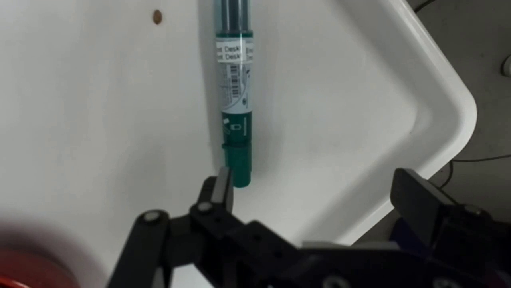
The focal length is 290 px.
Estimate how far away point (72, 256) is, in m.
0.224
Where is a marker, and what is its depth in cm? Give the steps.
Position in the image: (236, 92)
Opposite edges: (218, 94), (250, 94)
Size in pixels = 250 − 218 = 32 px
Actual size ≈ 2.0 cm
Distance from the camera = focal length × actual size ÷ size in pixels = 290 × 2.0 ÷ 32 = 18.1 cm
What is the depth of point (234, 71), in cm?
17.4
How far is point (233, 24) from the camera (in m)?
0.166
